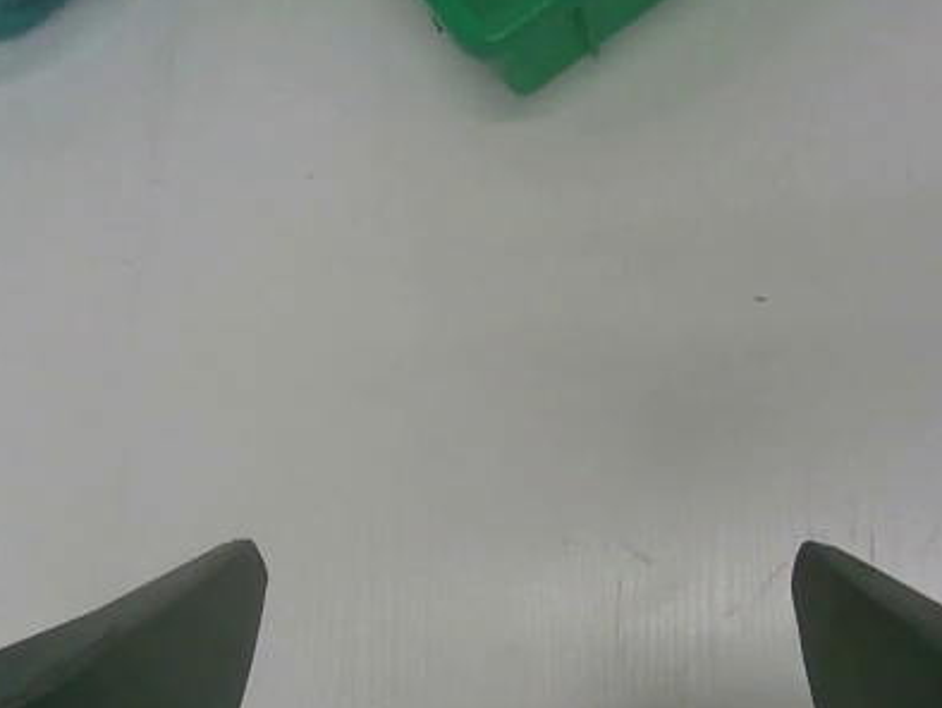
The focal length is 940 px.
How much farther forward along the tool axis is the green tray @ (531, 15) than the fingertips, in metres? 0.275 metres
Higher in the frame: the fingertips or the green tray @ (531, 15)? the green tray @ (531, 15)
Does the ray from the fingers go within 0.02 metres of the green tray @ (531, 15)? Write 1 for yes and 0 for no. 0
